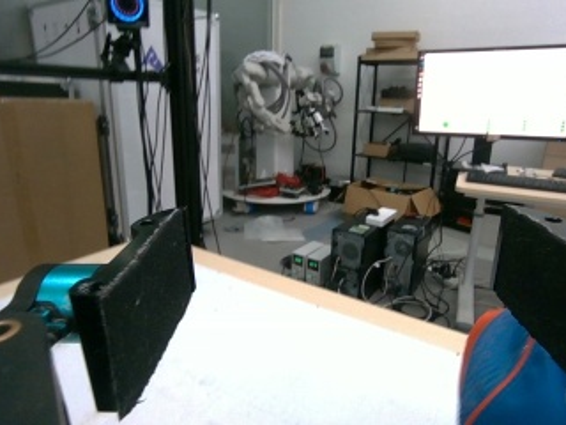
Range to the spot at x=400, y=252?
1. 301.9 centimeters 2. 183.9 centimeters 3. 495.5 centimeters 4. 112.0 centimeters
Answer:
2. 183.9 centimeters
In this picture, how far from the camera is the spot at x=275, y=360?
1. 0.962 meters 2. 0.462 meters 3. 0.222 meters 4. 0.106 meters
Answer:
2. 0.462 meters
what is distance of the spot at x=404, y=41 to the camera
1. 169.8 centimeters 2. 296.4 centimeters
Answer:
2. 296.4 centimeters
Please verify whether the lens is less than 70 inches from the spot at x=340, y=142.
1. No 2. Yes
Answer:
1. No
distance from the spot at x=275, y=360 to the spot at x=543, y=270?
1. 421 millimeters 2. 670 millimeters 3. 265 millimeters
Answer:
1. 421 millimeters
